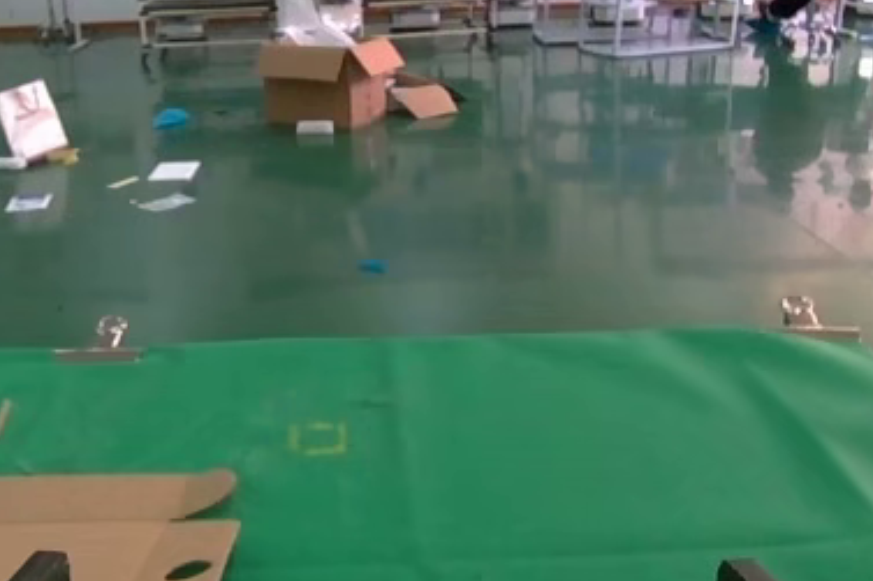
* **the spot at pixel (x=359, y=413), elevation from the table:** 0.0 cm.
